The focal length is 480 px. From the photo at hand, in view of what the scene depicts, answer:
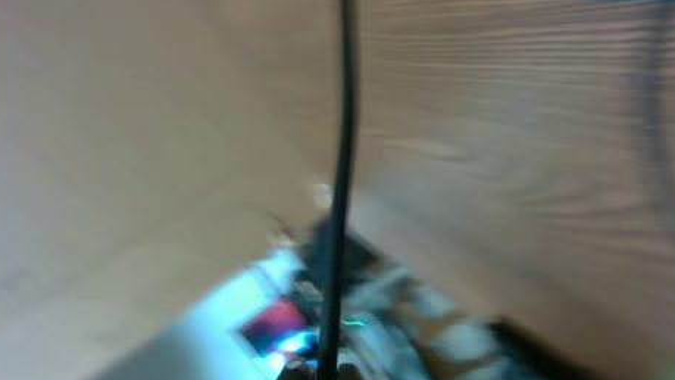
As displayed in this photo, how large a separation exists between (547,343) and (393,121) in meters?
0.22

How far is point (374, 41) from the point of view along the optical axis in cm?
33.4

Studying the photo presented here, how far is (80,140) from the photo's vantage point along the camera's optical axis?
0.64 metres

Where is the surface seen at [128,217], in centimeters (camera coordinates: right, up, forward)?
(-30.6, -4.0, 69.3)

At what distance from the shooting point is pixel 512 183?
290 millimetres

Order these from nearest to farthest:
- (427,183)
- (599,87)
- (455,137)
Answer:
(599,87)
(455,137)
(427,183)

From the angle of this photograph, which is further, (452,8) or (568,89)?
(452,8)

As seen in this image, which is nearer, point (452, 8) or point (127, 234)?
point (452, 8)

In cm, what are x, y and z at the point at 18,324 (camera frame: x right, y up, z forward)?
(-45.6, -19.2, 66.3)

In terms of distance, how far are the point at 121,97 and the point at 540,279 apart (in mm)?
575

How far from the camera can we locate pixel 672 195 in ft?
0.64

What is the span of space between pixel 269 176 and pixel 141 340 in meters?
0.33

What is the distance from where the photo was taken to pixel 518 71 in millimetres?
230

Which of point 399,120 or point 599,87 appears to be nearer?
point 599,87

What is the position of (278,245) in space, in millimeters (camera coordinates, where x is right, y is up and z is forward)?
(-100, -94, 806)

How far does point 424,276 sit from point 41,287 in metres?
0.54

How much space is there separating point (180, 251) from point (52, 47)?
32.7 cm

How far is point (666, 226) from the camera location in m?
0.21

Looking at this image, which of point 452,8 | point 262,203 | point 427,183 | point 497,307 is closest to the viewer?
point 452,8

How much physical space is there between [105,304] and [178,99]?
327 mm

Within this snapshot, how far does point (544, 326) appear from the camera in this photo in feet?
1.20

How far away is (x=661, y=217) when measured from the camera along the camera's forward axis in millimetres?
206

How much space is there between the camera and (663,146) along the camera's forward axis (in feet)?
0.61
